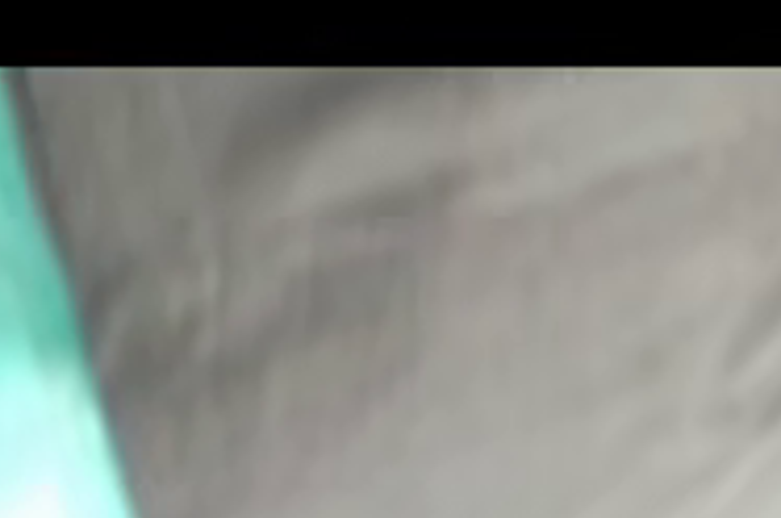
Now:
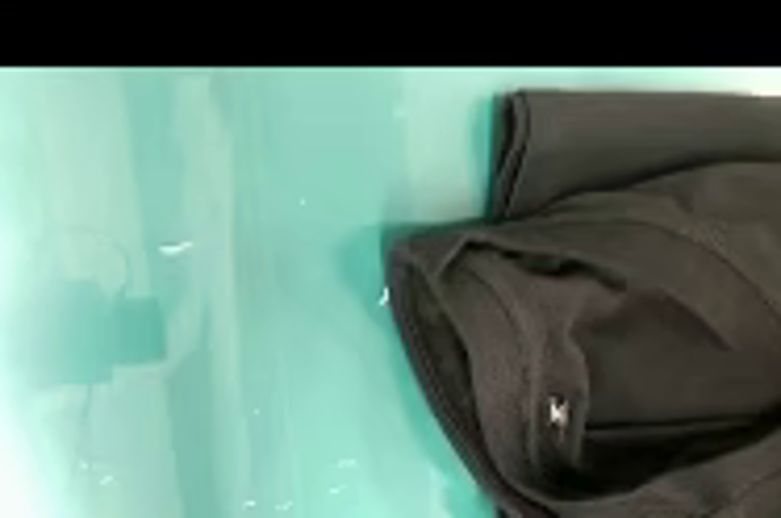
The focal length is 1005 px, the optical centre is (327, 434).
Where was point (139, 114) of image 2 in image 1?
out of view
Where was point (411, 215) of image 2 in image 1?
out of view
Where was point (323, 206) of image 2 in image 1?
out of view
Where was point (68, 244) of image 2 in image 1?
out of view
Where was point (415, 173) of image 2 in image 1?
out of view
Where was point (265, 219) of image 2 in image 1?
out of view
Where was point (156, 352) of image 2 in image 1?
out of view
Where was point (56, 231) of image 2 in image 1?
out of view
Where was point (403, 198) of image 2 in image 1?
out of view
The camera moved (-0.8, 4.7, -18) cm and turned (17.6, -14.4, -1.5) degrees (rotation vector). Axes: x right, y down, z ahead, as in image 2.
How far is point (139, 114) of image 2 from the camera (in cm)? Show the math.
Same point in image 1: out of view, so can't triangulate
Depth by eye ~ 32.9 cm
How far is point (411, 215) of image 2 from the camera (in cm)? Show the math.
Same point in image 1: out of view, so can't triangulate
Depth by eye ~ 35.8 cm
